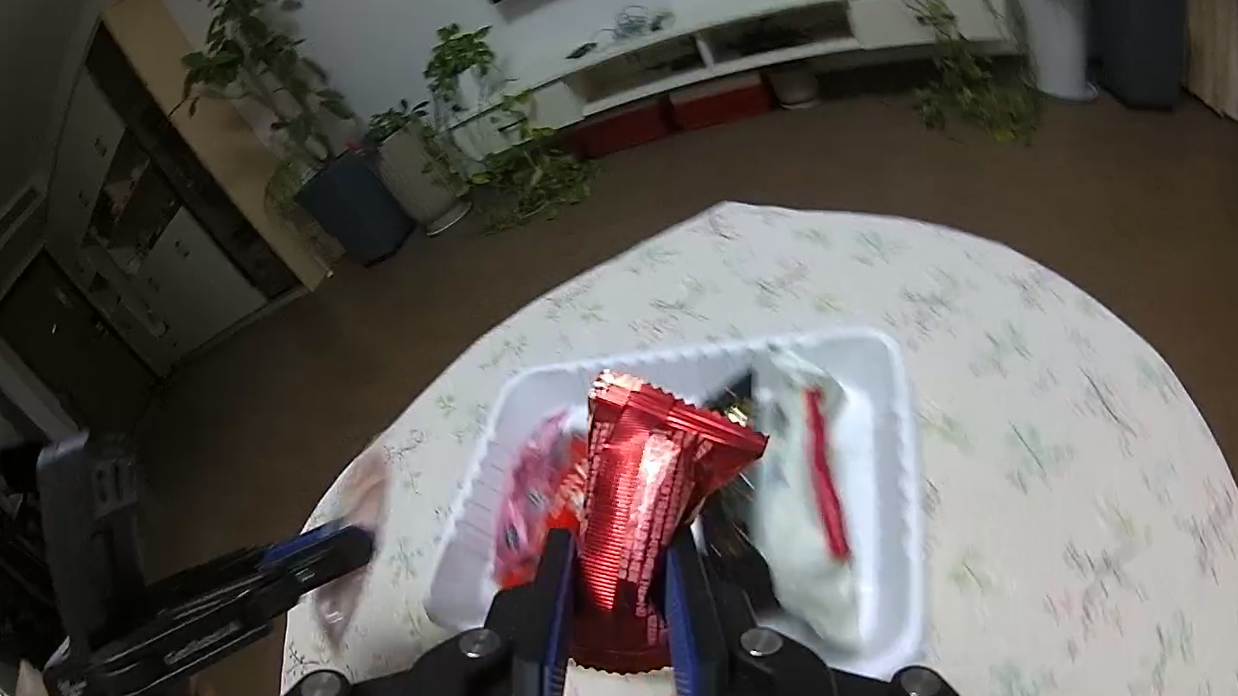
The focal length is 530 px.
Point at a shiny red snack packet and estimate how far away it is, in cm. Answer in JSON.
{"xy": [660, 455], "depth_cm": 11.8}
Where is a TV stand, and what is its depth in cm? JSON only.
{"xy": [848, 13], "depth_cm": 113.2}
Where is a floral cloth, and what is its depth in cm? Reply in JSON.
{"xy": [1049, 517], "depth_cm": 19.7}
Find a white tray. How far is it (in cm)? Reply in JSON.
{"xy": [872, 435], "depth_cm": 27.3}
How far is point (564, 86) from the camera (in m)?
1.574
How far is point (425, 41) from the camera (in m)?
1.669
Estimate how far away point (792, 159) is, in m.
1.352
